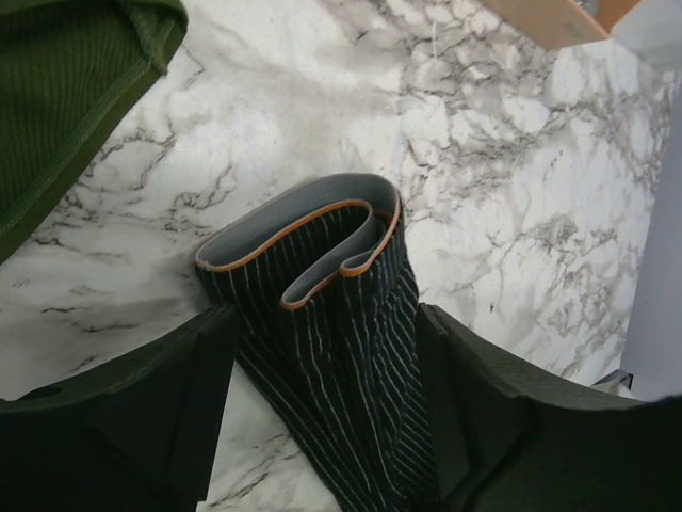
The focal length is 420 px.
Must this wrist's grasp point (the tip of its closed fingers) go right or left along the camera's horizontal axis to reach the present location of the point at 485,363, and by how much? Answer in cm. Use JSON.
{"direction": "right", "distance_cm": 3.7}

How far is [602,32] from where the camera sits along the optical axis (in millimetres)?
279

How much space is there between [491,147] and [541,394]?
0.825 feet

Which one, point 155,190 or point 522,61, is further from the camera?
point 522,61

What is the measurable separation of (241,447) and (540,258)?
0.31 m

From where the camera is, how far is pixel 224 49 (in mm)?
154

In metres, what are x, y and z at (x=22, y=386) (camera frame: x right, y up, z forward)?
(-0.102, -0.040, 0.131)

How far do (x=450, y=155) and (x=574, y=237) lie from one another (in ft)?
0.80

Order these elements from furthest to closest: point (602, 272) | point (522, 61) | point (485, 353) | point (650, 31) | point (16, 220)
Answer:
point (602, 272), point (650, 31), point (522, 61), point (16, 220), point (485, 353)

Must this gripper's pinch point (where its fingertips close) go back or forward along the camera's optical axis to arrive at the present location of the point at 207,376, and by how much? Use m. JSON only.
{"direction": "back", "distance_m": 0.036}

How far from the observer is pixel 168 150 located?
14.8cm

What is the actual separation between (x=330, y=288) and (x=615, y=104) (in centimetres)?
43.9

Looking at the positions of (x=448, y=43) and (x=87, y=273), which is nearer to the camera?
(x=87, y=273)

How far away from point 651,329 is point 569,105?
0.47 m

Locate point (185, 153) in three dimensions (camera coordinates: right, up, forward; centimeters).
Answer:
(-5.8, 3.9, 15.2)

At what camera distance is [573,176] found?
39.6cm

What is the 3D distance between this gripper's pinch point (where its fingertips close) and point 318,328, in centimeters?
2.3

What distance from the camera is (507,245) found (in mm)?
332

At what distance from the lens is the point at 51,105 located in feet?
0.39

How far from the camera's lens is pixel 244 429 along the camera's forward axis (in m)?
0.19

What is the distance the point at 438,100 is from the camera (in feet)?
0.79

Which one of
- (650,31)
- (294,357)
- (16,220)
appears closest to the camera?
(16,220)

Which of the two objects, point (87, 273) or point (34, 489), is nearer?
point (34, 489)

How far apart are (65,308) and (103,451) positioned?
0.293 feet

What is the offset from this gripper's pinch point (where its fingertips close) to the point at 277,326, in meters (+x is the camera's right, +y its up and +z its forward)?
(-0.021, -0.008, 0.023)

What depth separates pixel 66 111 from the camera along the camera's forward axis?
0.400 ft

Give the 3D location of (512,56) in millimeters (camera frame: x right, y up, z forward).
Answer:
(116, 142, 286)
